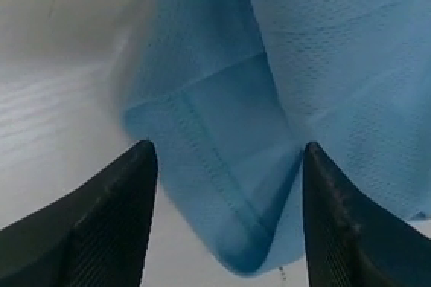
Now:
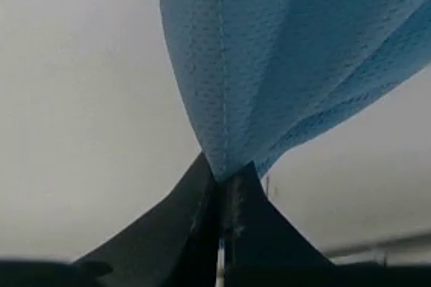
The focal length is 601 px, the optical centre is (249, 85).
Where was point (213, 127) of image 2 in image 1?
moved
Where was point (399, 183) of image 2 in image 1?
out of view
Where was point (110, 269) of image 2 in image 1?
on the gripper
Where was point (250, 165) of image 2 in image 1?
on the gripper
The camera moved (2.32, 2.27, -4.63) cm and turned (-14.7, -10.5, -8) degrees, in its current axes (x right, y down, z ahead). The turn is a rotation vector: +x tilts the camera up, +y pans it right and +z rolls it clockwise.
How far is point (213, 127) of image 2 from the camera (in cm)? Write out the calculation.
In image 1: it moved, so can't triangulate
Depth by eye ≈ 13.5 cm
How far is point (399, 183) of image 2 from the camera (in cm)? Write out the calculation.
In image 1: out of view, so can't triangulate
Depth by eye ≈ 35.0 cm
